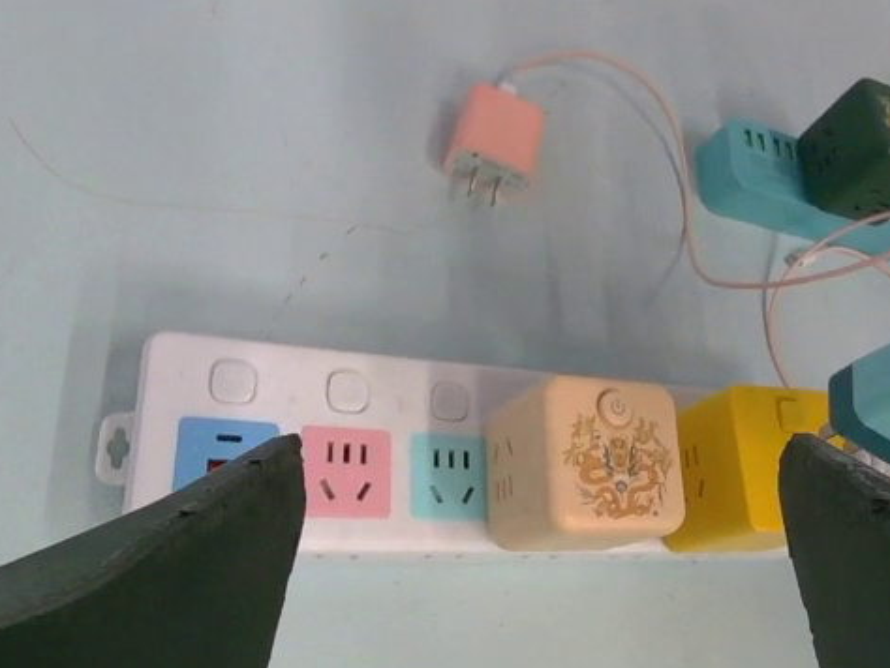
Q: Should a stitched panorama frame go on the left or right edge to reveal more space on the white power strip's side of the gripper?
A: Left.
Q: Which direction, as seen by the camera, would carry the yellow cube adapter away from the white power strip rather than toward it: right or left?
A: Right.
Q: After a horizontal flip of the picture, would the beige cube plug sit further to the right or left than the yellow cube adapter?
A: Right.
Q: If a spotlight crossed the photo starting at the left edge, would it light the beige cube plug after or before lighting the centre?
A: After.
